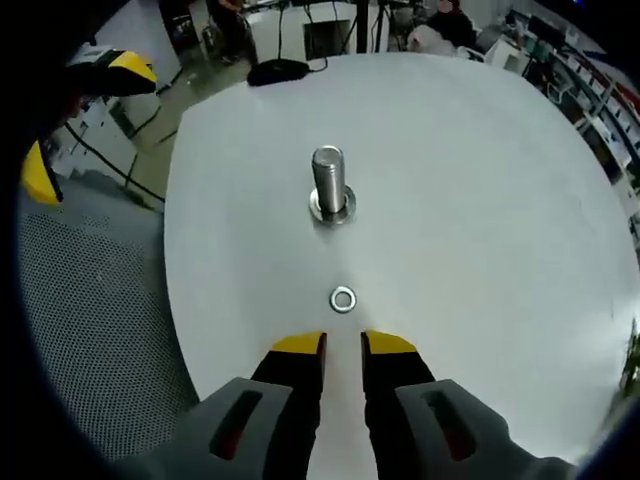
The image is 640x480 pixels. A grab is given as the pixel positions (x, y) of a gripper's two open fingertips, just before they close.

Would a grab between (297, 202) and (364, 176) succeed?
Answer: Yes

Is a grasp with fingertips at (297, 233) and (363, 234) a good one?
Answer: No

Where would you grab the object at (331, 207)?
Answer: [[301, 188], [360, 187]]

